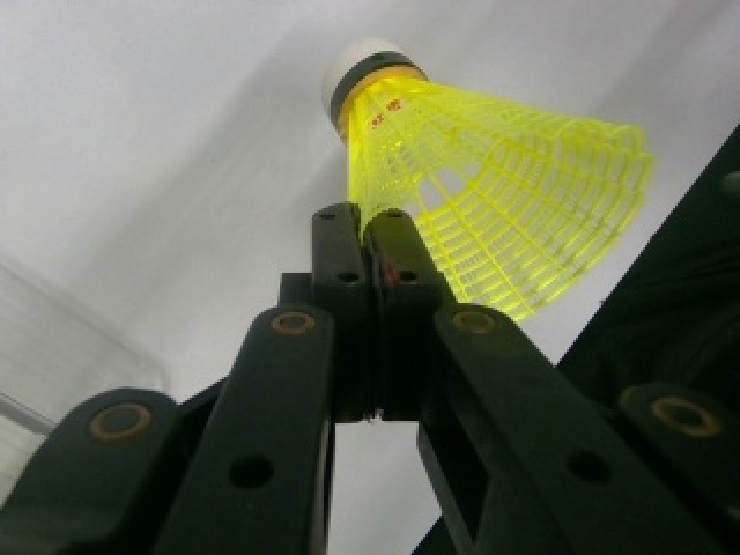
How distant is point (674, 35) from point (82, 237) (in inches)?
9.78

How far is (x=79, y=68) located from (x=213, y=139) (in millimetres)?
47

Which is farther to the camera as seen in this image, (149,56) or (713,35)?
(713,35)

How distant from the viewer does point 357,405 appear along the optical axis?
0.293 feet

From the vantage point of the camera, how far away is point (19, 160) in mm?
153

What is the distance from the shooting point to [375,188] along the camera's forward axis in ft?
0.36

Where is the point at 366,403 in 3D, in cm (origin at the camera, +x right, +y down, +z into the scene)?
(-0.1, 2.3, 9.0)

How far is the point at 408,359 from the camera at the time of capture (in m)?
0.09

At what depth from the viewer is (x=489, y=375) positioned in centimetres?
6.8

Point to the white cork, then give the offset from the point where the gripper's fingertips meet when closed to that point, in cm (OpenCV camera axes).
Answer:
(366, 61), offset (0.3, -4.4, 0.6)

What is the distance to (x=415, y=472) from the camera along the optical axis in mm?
215

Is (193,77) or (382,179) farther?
(193,77)

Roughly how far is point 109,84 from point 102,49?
0.01 meters

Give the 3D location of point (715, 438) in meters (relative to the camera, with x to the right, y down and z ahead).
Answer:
(0.040, 0.019, 0.061)

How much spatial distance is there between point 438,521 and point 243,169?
17.0 cm

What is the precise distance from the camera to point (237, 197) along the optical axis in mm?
176

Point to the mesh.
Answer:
[489, 195]

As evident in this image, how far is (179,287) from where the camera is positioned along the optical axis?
0.17 m

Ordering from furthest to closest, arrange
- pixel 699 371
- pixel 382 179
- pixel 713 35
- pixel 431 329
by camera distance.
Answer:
pixel 699 371, pixel 713 35, pixel 382 179, pixel 431 329
